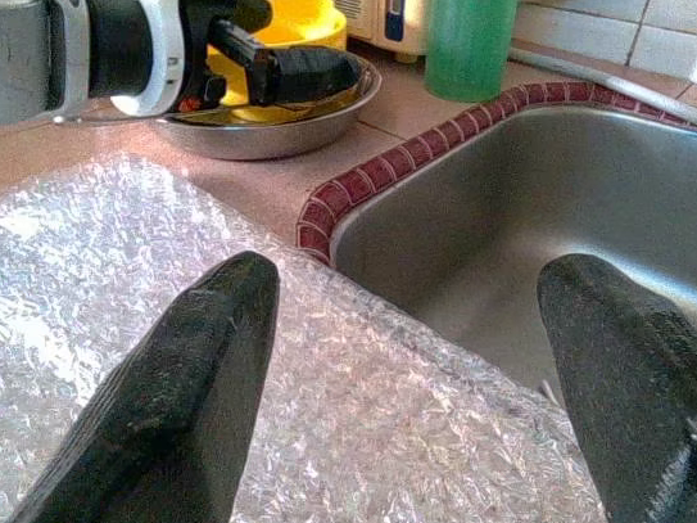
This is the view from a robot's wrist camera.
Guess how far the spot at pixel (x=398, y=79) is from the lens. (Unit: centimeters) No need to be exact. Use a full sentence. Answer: The spot at pixel (x=398, y=79) appears at a camera distance of 40 centimeters.
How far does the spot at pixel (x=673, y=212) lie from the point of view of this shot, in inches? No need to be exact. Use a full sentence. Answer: The depth of the spot at pixel (x=673, y=212) is 16 inches.
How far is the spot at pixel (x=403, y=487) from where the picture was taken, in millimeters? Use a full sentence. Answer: The spot at pixel (x=403, y=487) sits 126 millimeters from the camera.
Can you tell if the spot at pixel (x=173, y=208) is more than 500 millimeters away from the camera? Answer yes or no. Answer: No.
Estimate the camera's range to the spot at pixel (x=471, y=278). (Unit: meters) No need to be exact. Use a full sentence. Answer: The estimated depth of the spot at pixel (x=471, y=278) from the camera is 0.43 meters.
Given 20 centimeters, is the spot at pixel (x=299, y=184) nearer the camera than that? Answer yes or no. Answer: No.
